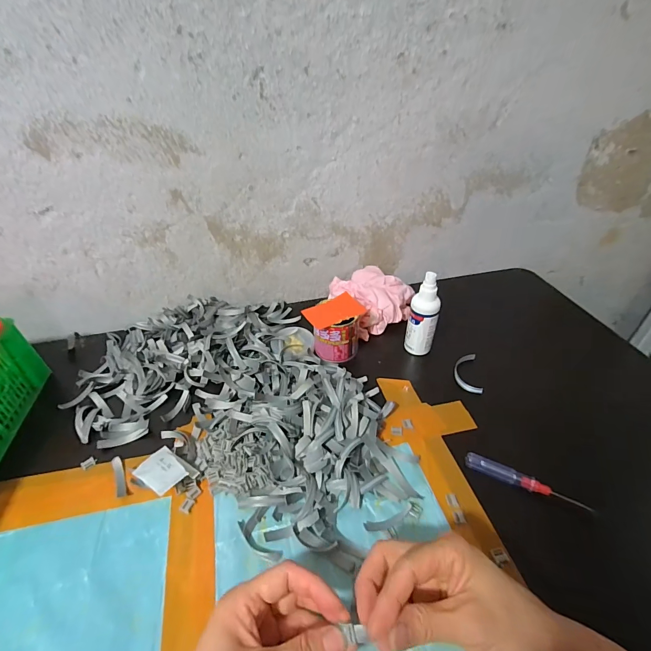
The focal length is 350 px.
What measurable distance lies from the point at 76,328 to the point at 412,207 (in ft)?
1.92

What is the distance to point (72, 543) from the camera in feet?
1.10

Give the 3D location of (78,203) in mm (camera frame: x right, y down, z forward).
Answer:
(-325, -161, 466)

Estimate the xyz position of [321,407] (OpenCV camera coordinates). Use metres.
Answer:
(-0.005, 0.099, 0.428)

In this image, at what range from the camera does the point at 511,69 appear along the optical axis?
0.49 metres

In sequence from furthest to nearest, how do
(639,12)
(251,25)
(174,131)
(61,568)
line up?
(639,12) > (174,131) > (251,25) > (61,568)

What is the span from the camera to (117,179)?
45.9cm

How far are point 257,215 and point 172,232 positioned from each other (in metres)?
0.12

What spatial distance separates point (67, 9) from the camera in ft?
1.17

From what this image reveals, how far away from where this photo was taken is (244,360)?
0.50 meters

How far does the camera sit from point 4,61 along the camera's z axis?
36.8 cm

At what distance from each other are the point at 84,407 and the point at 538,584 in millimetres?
773

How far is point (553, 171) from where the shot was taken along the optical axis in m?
0.60

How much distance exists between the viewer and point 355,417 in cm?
40.5

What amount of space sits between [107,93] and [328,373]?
0.43m

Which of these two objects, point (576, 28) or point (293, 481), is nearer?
point (293, 481)

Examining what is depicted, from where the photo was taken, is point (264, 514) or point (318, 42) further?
point (318, 42)

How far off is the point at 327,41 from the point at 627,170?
587mm

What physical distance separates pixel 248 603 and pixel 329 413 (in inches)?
8.10

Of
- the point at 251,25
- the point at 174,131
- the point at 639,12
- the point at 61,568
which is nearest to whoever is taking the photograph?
the point at 61,568

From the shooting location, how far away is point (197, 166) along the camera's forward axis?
1.544ft

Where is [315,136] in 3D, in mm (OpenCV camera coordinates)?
(-13, -258, 483)

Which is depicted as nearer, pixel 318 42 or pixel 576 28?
pixel 318 42
